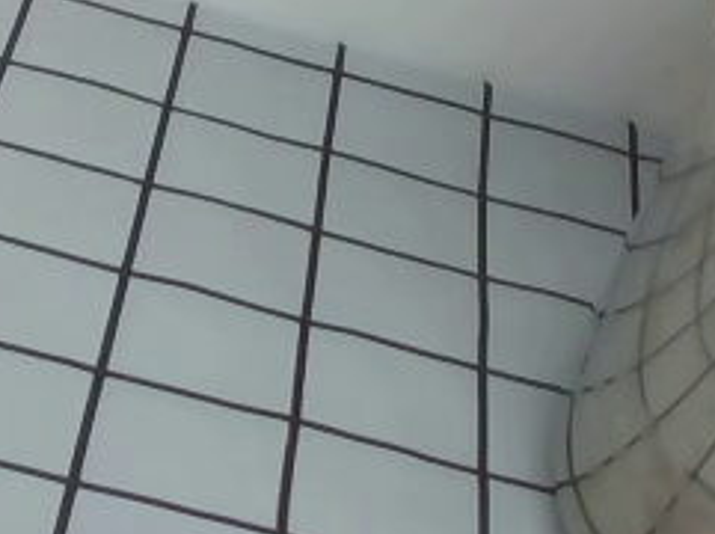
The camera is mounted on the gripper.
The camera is 0.281 m above the table.
